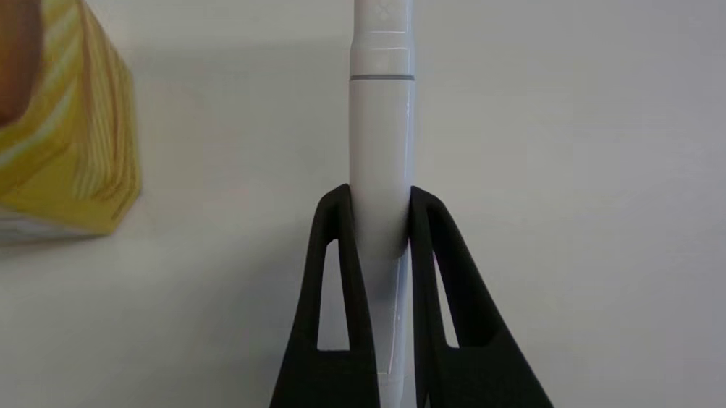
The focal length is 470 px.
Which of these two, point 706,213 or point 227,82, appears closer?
point 227,82

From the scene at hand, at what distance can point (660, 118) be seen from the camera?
194mm

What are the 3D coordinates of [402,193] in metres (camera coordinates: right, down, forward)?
(0.009, -0.002, 0.112)

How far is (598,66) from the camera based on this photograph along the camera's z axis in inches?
7.61

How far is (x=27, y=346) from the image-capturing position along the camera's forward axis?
13.4 cm

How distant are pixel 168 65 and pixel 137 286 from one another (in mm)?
74

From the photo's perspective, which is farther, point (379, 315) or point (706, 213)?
point (706, 213)

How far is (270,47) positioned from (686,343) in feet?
0.624

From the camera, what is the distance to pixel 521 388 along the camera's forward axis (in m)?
0.071

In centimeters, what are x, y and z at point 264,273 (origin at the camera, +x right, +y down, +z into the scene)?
(-3.3, 2.3, 15.3)

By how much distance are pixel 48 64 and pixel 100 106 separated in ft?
0.101

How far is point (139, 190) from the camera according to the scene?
0.146 meters

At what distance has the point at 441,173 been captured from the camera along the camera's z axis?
0.172m

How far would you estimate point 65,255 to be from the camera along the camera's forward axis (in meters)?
0.140

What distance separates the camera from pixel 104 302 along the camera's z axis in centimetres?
14.1

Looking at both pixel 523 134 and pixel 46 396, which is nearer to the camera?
pixel 46 396

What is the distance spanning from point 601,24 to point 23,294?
23.3 cm

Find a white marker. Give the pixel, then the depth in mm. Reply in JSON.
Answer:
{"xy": [381, 138], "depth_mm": 109}
